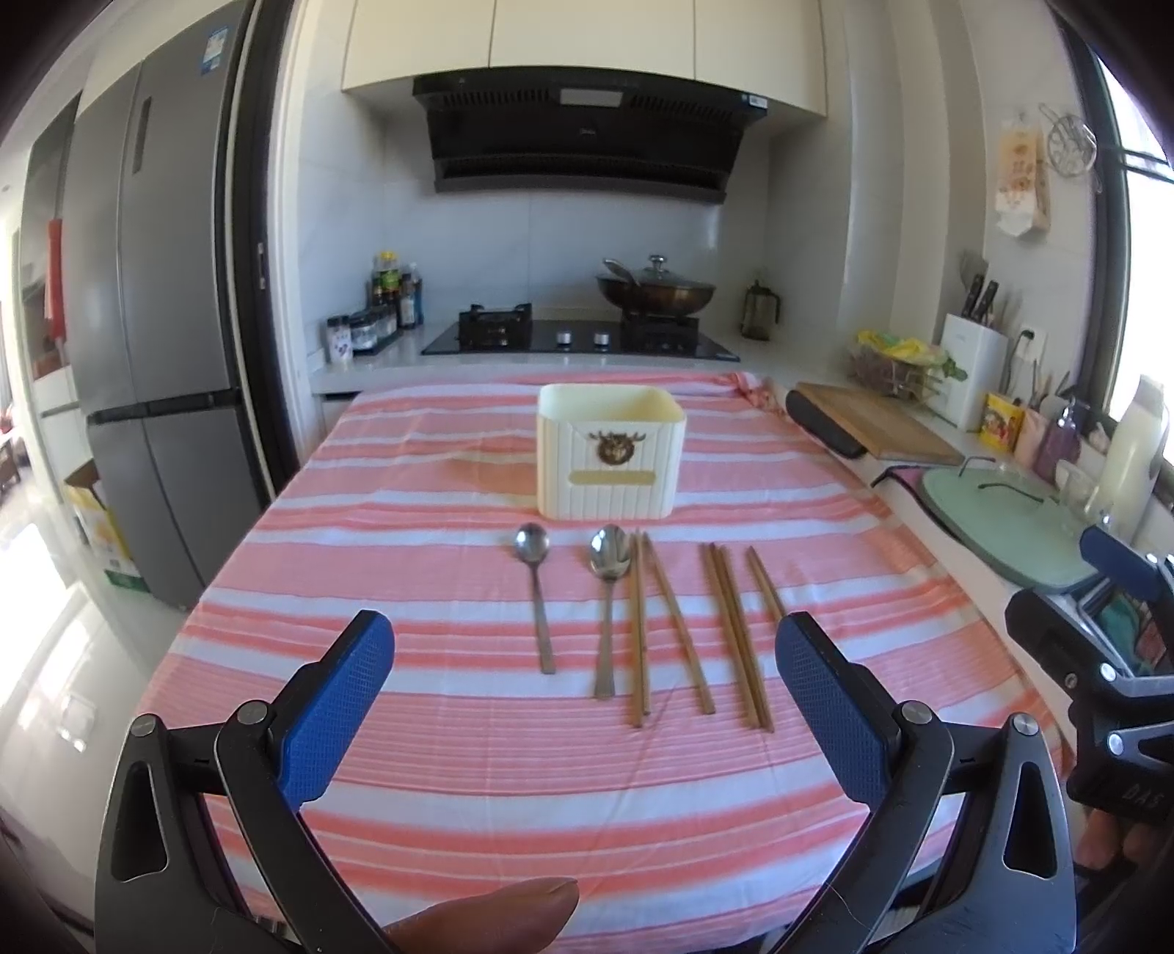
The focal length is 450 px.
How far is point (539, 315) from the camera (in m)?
1.389
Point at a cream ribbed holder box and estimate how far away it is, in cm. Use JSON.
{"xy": [609, 442], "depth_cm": 46.7}
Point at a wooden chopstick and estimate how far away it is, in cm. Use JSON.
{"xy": [650, 551], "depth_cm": 46.9}
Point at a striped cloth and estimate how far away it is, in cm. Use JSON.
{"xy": [483, 773], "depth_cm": 25.2}
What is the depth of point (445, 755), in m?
0.260
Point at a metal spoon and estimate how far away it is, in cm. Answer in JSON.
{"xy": [532, 544], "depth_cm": 45.2}
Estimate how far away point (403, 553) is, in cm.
44.9
